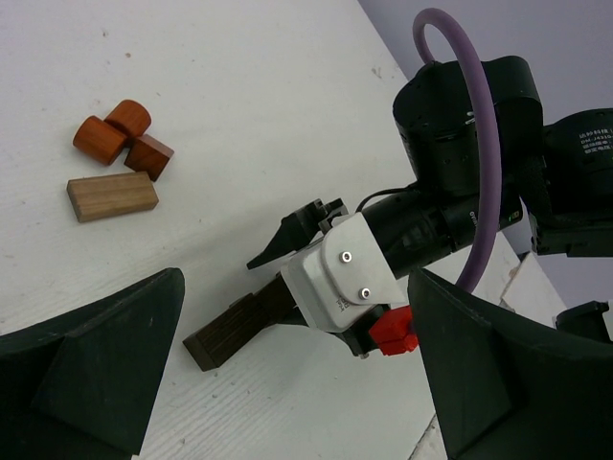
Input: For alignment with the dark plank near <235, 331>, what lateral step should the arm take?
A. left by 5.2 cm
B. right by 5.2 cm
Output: A. left by 5.2 cm
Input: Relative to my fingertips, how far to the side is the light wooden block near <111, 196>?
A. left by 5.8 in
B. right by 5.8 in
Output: A. left by 5.8 in
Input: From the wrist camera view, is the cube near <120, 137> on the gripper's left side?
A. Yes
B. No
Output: A. Yes
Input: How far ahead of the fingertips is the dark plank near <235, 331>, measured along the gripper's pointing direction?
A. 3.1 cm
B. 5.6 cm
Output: B. 5.6 cm
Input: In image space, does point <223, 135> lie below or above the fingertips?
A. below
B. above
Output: B. above
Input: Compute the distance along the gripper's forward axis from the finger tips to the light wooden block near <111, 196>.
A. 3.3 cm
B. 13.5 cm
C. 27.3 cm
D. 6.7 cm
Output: B. 13.5 cm
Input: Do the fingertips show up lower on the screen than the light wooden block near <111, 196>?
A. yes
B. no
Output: A. yes
